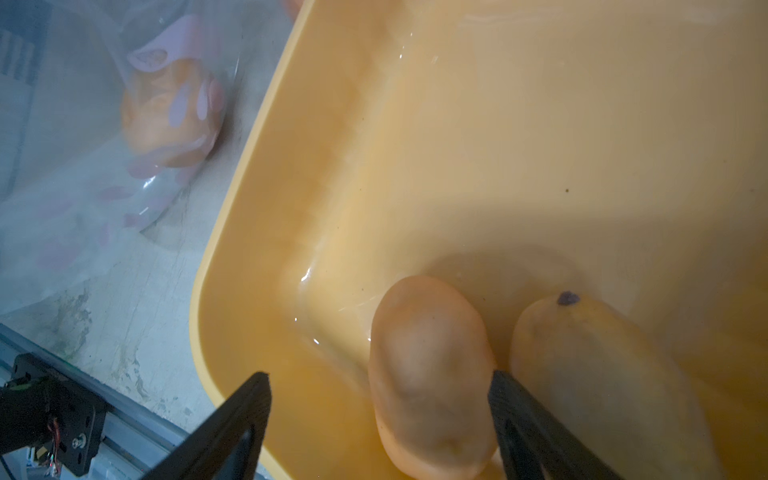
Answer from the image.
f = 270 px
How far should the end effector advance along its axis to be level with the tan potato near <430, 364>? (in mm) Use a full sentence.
Only counting the approach direction, the tan potato near <430, 364> is forward of the fingertip plane by 21 mm.
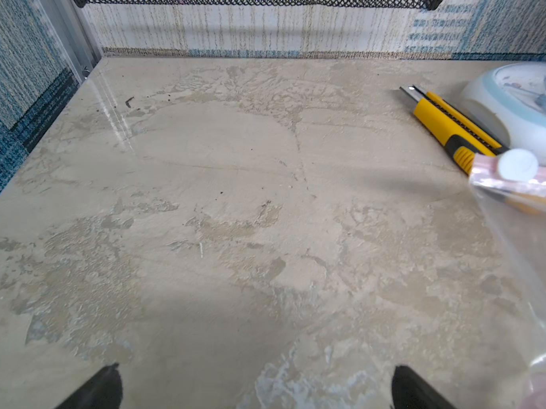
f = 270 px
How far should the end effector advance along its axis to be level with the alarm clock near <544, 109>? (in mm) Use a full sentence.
Only counting the approach direction, the alarm clock near <544, 109> is forward of the fingertip plane by 183 mm.
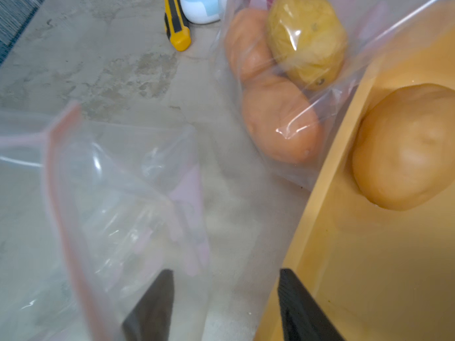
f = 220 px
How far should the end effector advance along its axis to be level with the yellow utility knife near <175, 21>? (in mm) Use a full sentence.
Only counting the approach direction, the yellow utility knife near <175, 21> is forward of the fingertip plane by 329 mm.
